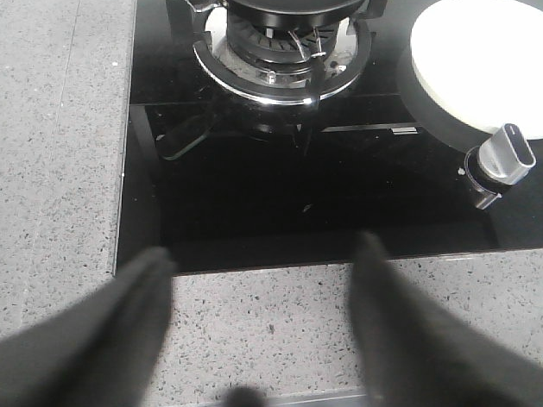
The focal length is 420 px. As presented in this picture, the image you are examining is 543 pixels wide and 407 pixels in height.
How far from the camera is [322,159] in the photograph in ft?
1.20

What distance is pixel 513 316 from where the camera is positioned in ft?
1.03

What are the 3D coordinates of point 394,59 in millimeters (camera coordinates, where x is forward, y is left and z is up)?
(428, -125, 148)

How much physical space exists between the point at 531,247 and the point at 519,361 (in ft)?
1.03

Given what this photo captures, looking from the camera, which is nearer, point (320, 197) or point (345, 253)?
point (345, 253)

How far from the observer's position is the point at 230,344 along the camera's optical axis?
293 mm

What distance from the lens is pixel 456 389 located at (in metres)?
0.07

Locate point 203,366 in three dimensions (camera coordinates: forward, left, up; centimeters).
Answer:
(28.5, 4.5, -10.7)

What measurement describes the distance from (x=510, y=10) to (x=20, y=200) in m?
0.52

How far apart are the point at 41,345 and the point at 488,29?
0.51 metres

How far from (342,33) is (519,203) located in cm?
23.0

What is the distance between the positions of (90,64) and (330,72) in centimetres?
23.1

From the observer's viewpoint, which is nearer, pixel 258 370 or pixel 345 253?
pixel 258 370

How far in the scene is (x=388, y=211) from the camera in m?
0.34

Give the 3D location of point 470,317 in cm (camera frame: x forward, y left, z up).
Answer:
(31.1, -14.3, -8.2)

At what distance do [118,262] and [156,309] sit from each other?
22.7 cm

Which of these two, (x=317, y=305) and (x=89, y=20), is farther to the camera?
(x=89, y=20)

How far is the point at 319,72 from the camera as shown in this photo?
381mm

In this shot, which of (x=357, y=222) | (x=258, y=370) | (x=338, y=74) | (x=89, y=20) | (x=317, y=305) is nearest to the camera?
(x=258, y=370)

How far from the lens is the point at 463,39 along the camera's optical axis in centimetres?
43.8

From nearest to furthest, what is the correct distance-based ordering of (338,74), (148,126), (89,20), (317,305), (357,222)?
(317,305), (357,222), (148,126), (338,74), (89,20)

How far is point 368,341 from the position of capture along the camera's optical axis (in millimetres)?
104

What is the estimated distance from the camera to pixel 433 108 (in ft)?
1.31
